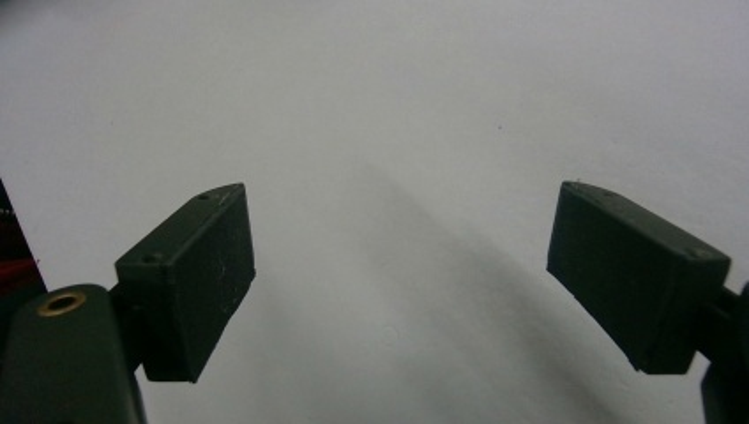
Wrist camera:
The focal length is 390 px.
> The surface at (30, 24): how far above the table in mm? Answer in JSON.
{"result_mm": 0}
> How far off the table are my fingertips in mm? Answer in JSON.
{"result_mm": 29}
